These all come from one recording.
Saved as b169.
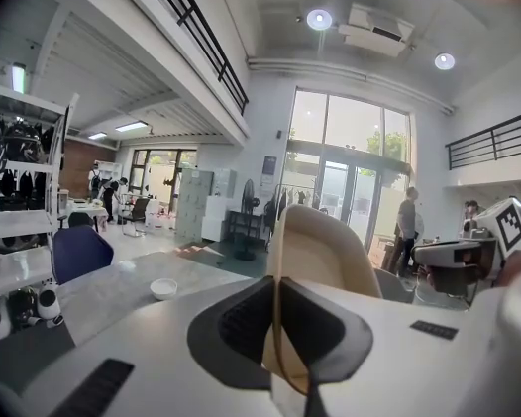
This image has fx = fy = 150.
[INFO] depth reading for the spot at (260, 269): 2.27 m
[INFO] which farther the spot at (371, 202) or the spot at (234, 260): the spot at (371, 202)
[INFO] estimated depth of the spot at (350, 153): 3.17 m
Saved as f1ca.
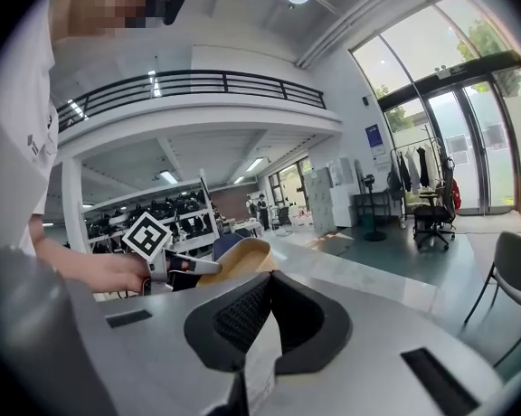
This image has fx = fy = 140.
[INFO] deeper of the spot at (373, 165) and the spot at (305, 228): the spot at (305, 228)
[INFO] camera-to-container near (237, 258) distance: 0.30 m
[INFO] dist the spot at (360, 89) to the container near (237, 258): 3.82 m
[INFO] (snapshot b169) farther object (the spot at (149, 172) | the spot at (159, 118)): the spot at (149, 172)
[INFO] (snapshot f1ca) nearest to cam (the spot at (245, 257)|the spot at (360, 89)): the spot at (245, 257)
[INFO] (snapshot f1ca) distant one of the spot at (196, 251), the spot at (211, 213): the spot at (196, 251)
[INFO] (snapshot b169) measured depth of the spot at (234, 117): 2.60 m
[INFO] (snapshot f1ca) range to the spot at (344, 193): 2.68 m
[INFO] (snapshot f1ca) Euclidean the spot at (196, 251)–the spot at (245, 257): 2.21 m
